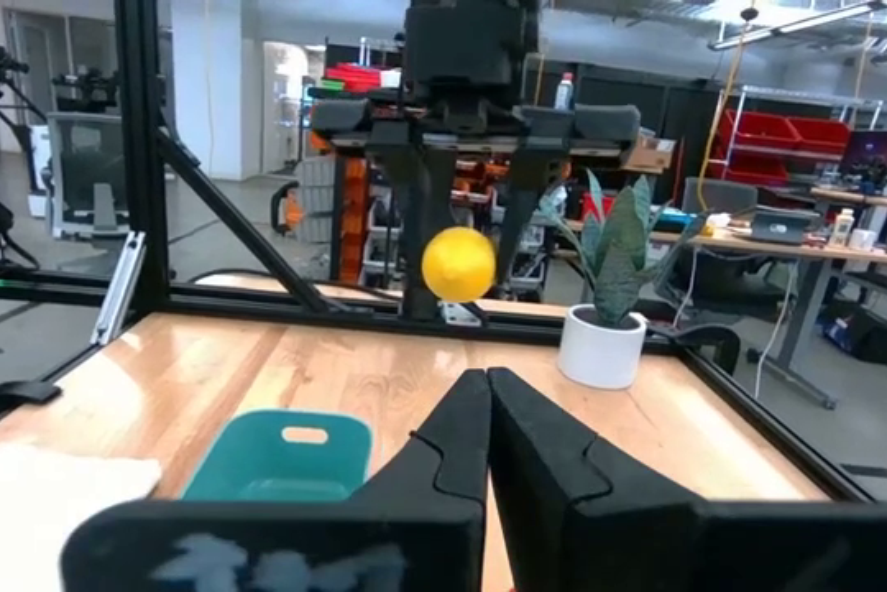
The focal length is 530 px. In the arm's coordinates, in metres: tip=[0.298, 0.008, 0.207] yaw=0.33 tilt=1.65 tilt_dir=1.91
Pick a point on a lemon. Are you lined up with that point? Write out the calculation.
Lemon: at (457, 254)
Going straight down, the gripper lands: below the image
Offset right in the image ~ 0.002 m
Offset up in the image ~ 0.184 m
Image right, in the arm's axes = (cos(yaw), sin(yaw)) = (cos(0.33), sin(0.33)) = (0.946, 0.324)
Image up, in the arm's axes = (-sin(yaw), cos(yaw)) = (-0.324, 0.946)
Move = offset right * image right + offset up * image up = 0.002 * (0.946, 0.324) + 0.184 * (-0.324, 0.946) = (-0.058, 0.175) m
Target = tip + move = (0.298, 0.008) + (-0.058, 0.175) = (0.240, 0.183) m
Length of the move = sqrt((-0.058)**2 + 0.175**2) = 0.184 m
Lined up (within 0.02 m)? 0.184 >= 0.02, so no
